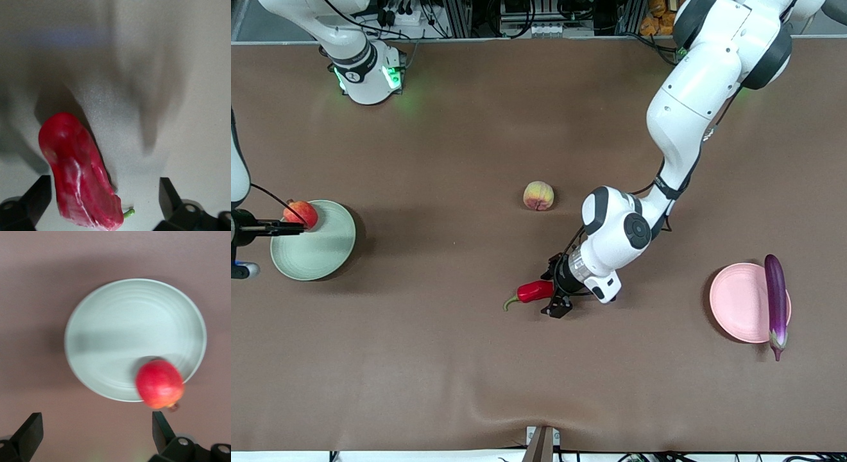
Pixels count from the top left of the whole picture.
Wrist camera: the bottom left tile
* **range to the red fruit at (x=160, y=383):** 0.286 m.
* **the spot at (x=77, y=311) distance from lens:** 0.282 m.
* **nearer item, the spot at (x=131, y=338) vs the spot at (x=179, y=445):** The spot at (x=179, y=445).
